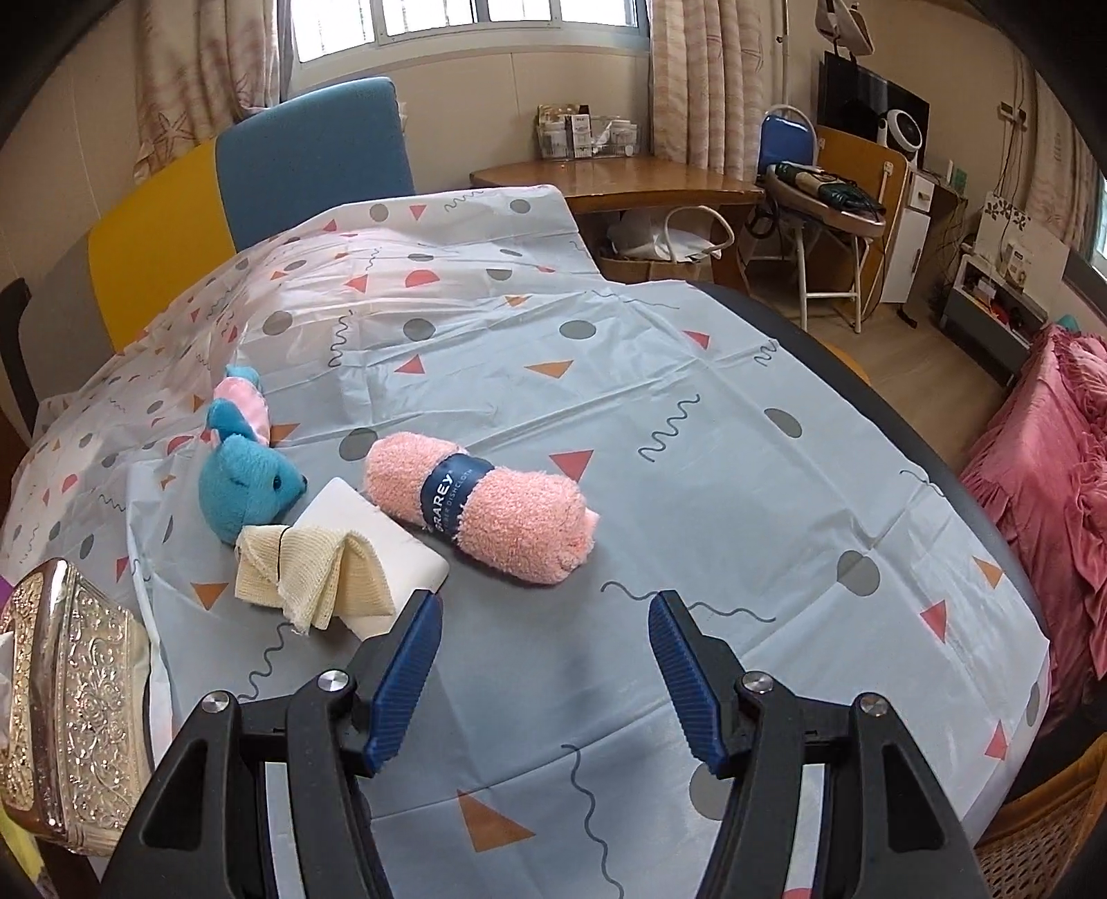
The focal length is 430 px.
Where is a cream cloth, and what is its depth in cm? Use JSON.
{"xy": [309, 572], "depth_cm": 15.2}
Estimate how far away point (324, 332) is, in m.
0.328
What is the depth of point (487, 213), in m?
0.529
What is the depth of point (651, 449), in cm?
25.7
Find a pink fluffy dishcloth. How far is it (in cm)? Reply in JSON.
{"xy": [528, 525], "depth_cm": 18.7}
